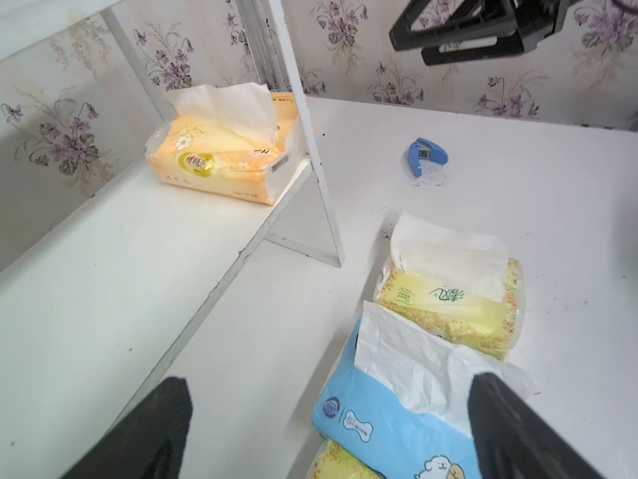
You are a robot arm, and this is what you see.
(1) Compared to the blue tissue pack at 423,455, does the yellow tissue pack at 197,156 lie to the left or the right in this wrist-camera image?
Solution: left
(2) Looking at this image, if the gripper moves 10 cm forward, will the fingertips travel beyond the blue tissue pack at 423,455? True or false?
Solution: True
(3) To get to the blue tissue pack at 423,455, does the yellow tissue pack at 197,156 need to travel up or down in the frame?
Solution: down
